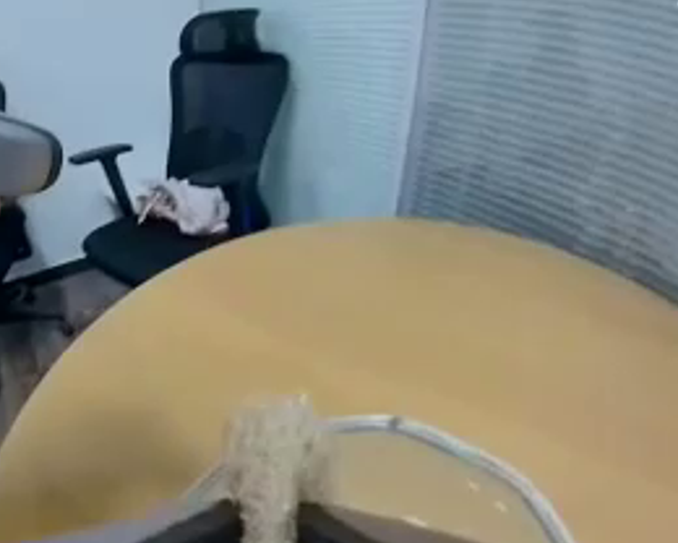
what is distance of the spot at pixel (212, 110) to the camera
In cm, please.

134.6 cm

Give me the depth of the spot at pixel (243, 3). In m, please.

1.315 m

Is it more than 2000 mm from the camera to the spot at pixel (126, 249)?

No

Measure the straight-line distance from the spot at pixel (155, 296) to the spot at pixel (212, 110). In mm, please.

1101 mm

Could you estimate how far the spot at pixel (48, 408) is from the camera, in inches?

11.3 in

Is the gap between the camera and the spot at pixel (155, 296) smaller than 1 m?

Yes

